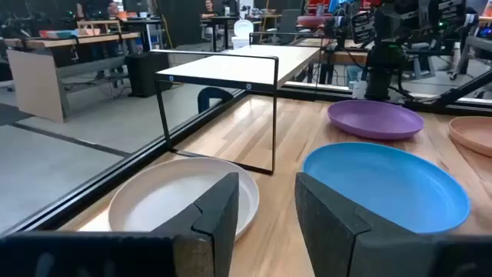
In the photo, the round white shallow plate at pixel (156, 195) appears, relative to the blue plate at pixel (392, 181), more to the left.
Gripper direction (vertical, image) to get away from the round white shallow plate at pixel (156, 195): up.
